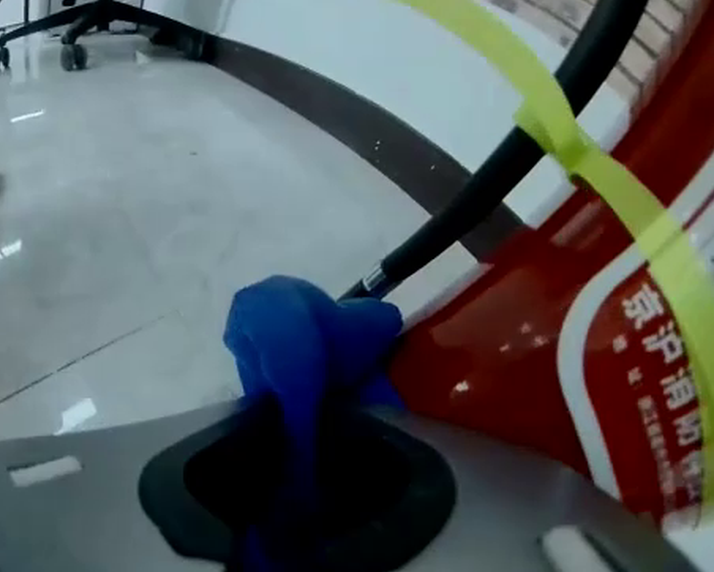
<question>Please report the distance between the lens and the blue cloth at [308, 354]. (in m)</question>
<answer>0.093 m</answer>
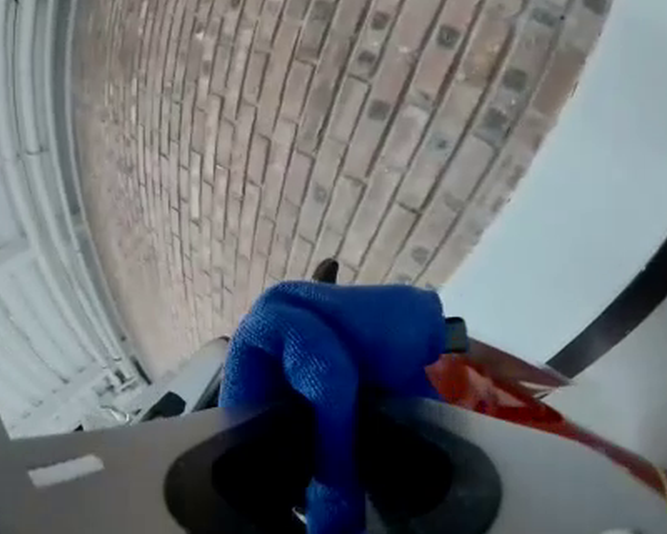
<question>Please report the distance between the lens and the spot at [369, 257]. (in m)</question>
<answer>0.524 m</answer>
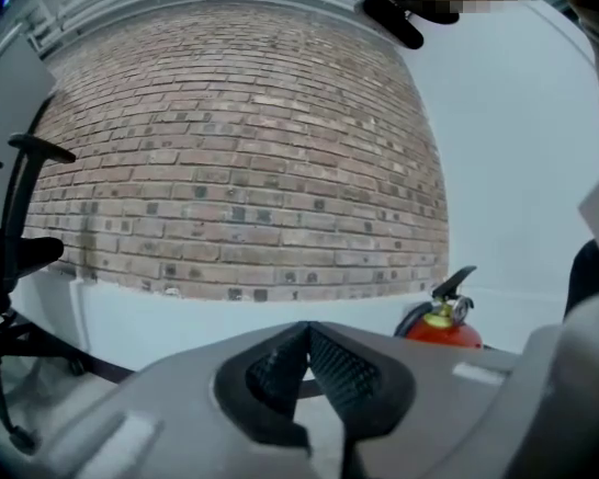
<question>Please report the distance between the lens and the spot at [270, 241]. (in m)</question>
<answer>0.479 m</answer>
